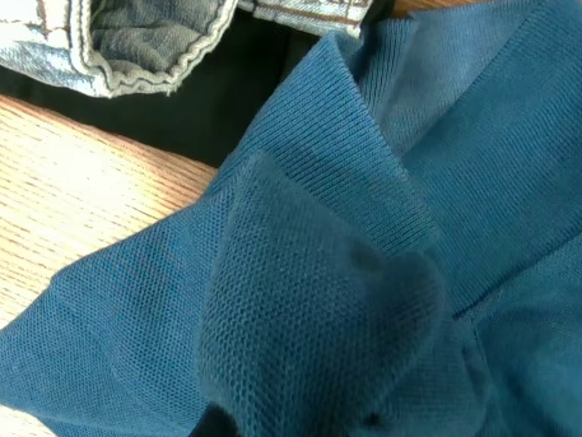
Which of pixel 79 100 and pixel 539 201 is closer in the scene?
pixel 79 100

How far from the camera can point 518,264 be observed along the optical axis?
166 millimetres

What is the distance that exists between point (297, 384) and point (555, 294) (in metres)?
0.145

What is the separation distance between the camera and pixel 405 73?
15.6cm

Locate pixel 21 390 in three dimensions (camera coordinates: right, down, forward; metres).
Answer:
(-0.092, 0.058, 0.135)

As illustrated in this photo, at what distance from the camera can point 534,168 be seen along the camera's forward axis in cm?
16.0

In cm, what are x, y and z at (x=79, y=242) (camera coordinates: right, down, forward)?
(-8.4, 1.0, 16.0)

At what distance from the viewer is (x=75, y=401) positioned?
0.133 metres

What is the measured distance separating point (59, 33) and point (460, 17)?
0.478 ft

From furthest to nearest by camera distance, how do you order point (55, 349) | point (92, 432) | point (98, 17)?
point (92, 432) → point (55, 349) → point (98, 17)

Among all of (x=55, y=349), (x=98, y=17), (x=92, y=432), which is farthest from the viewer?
(x=92, y=432)

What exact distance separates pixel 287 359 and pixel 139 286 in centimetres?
6.3

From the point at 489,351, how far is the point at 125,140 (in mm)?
168

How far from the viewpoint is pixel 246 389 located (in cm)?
6.9

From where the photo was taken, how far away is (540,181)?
0.160 m

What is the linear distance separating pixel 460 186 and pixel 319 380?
11.3cm

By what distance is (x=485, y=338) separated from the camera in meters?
0.168

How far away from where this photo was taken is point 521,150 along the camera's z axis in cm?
15.9

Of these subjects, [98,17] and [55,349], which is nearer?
[98,17]

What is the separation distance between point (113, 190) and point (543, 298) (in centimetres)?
17.8

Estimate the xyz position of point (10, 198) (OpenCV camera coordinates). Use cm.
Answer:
(-11.1, -0.8, 15.9)

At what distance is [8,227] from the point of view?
15.8cm

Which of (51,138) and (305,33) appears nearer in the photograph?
(305,33)
